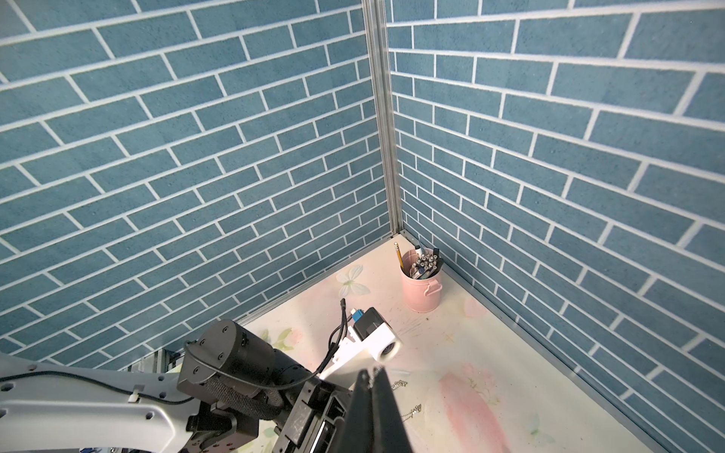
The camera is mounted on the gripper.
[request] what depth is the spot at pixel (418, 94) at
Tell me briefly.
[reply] Approximately 53.9 cm.
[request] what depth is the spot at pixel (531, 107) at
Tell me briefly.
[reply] Approximately 35.6 cm.
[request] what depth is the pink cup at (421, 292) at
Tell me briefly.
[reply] Approximately 56.1 cm.
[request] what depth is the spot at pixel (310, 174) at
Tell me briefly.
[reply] Approximately 63.5 cm.
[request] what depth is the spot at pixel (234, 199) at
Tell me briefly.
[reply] Approximately 56.6 cm.
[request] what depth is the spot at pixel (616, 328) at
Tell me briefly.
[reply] Approximately 38.4 cm.
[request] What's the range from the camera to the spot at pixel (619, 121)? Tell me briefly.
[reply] Roughly 28.4 cm from the viewpoint.
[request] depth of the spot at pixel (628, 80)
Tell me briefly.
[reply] Around 26.5 cm.
